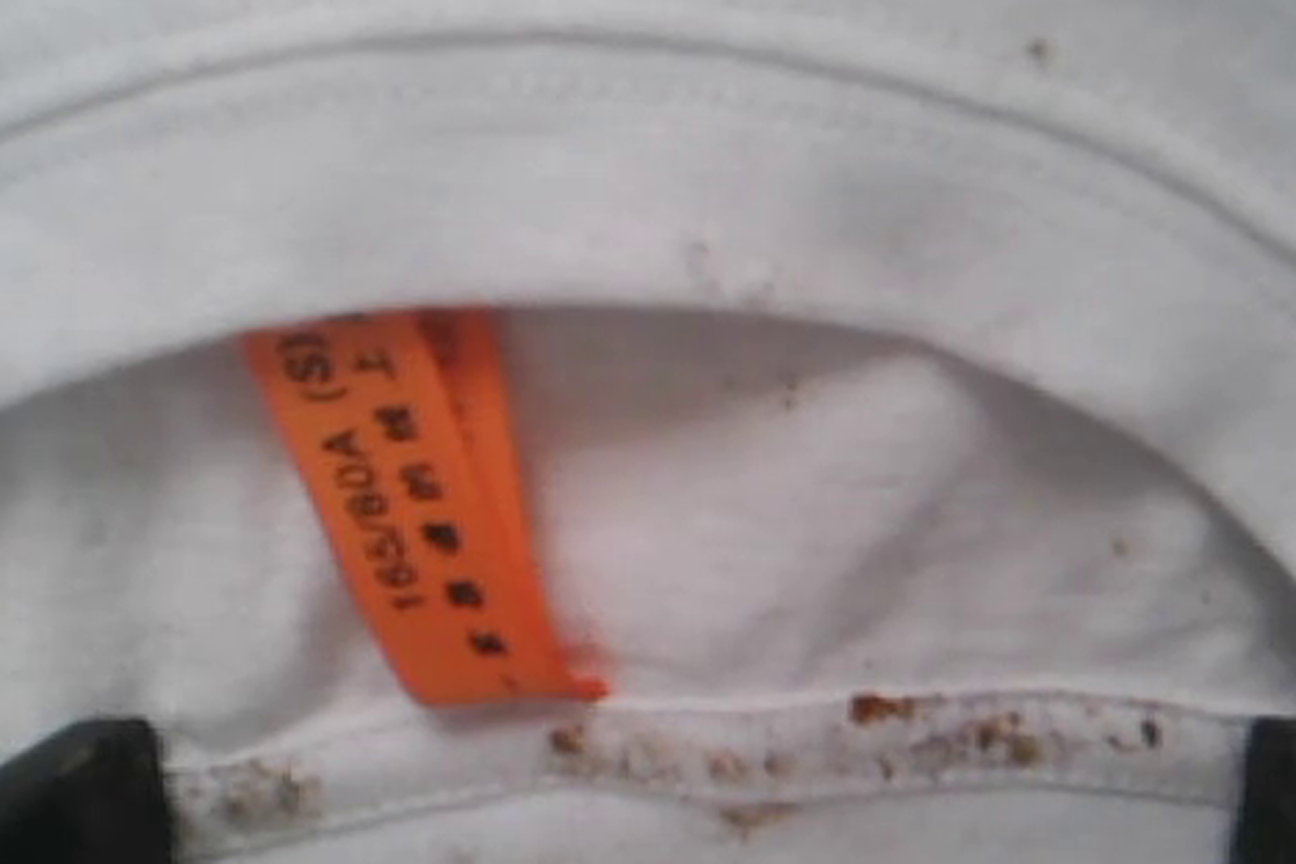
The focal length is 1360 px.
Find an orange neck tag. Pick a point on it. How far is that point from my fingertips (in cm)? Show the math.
Where the fingertips would meet: pixel (711, 817), depth ≈ 12.0 cm
Orange neck tag: pixel (436, 516), depth ≈ 10.2 cm
Ahead = object depth - fingertip depth = 10.2 - 12.0 = -1.8 cm
Right of the fingertips ≈ -2.1 cm
Down from the fingertips ≈ -2.7 cm
Distance = √(ahead² + right² + down²) = √((-1.8)² + (-2.1)² + (-2.7)²) = 3.9 cm
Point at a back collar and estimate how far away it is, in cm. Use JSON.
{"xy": [726, 807], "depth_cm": 11.6}
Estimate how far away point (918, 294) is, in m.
0.097
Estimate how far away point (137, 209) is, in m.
0.095
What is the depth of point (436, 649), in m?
0.108
